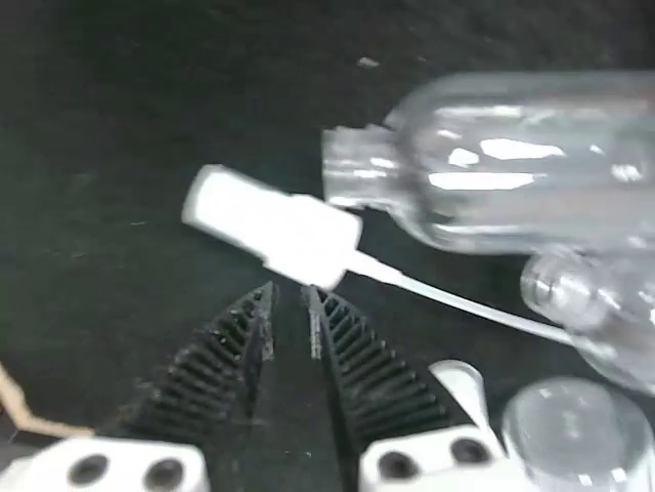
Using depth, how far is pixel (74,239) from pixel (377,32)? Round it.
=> Best guess: 4 inches.
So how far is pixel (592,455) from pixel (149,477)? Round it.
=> Roughly 6 inches in a straight line.
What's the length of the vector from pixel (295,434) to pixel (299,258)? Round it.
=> The distance is about 3 inches.
